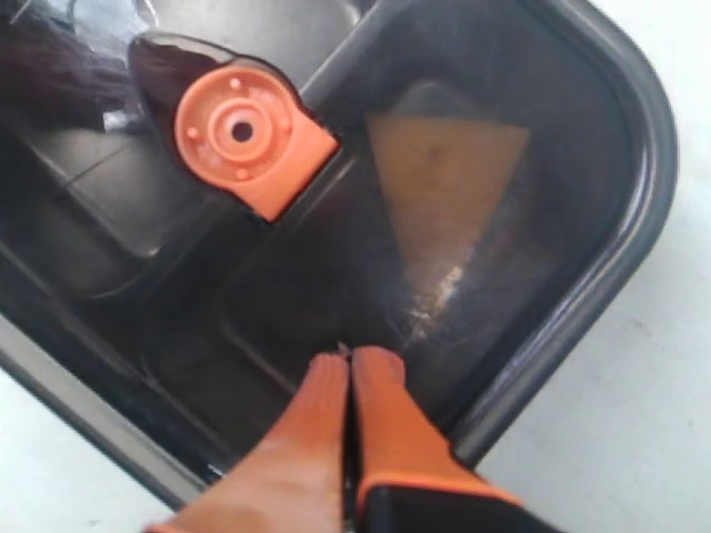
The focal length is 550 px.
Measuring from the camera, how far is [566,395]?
0.198 metres

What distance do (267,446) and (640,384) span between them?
16.6cm

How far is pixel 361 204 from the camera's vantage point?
19.3 cm

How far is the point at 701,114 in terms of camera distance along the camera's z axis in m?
0.198

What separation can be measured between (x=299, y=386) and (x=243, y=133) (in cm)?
9.7

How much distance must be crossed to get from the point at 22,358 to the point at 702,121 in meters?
0.226

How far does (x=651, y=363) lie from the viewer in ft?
0.647

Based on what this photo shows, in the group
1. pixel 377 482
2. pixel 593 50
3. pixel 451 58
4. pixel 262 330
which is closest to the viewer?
pixel 377 482

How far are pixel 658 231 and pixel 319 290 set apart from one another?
10.7cm

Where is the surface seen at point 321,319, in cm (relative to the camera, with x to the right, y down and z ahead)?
(-1.1, 2.7, 19.5)

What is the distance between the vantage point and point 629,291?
0.198 m

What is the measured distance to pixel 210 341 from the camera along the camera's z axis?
189 mm

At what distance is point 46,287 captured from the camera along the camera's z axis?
6.09 inches

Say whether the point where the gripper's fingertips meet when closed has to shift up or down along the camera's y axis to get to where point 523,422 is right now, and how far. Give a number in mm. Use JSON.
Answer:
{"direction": "down", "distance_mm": 33}

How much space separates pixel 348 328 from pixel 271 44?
10.6 centimetres

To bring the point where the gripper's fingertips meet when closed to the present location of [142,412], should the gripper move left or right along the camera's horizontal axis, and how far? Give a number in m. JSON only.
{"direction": "left", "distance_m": 0.054}

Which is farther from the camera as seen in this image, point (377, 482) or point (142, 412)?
point (142, 412)

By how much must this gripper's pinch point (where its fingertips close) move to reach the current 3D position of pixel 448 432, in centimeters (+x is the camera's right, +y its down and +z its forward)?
(2.4, 1.5, 1.6)

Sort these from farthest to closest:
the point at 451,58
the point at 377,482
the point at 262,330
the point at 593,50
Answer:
the point at 262,330 → the point at 451,58 → the point at 593,50 → the point at 377,482

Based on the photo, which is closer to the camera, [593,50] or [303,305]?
[593,50]

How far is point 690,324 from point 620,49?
0.114 metres

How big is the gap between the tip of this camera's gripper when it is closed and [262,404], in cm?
7.5

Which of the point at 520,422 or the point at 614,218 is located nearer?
the point at 614,218

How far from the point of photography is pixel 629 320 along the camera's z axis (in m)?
0.198

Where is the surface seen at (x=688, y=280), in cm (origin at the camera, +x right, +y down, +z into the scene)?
(11.9, 1.3, 19.7)

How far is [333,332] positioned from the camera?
19.4 centimetres

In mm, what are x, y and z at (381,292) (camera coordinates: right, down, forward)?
(10, 17, 192)
